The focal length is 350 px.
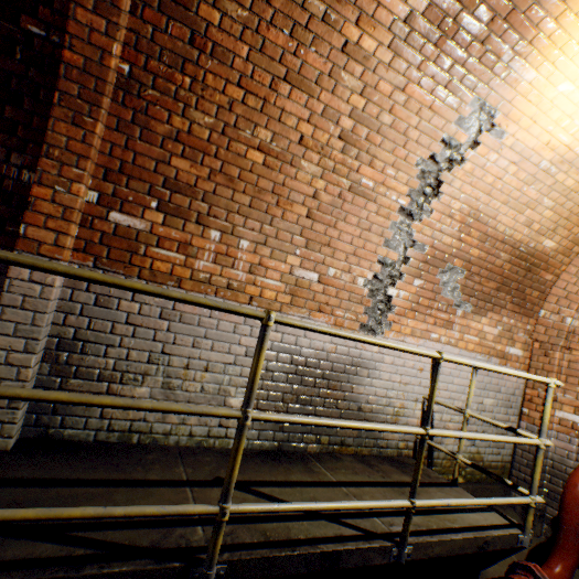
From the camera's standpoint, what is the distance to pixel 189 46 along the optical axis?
8.42 feet

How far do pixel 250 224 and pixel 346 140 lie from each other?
3.73 ft

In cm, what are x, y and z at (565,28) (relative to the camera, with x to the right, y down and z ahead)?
(205, -194, 256)

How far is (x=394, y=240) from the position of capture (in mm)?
3730

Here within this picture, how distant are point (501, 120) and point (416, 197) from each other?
0.98 m

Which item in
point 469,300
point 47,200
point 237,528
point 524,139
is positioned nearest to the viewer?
point 237,528

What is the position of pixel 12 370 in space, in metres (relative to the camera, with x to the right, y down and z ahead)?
(-1.79, 0.53, 2.37)

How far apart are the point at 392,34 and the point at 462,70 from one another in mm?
689

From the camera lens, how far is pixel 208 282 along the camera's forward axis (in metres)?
3.06

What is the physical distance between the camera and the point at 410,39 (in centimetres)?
268

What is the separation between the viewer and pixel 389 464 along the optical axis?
3.63 m

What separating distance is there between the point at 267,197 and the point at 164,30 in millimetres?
1347

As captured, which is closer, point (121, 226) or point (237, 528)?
point (237, 528)

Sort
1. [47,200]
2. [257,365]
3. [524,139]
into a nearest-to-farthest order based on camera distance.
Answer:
[257,365] → [47,200] → [524,139]

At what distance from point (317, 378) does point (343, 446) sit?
0.82 metres

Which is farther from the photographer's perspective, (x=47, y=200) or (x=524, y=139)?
(x=524, y=139)

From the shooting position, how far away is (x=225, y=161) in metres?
2.97

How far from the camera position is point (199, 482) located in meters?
2.46

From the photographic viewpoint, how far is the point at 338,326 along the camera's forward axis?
3598 mm

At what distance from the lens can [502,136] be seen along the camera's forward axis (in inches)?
131

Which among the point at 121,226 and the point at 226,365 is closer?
the point at 121,226

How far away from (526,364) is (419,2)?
15.1ft

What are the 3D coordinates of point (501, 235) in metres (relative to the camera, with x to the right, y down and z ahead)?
(2.54, -0.64, 4.12)
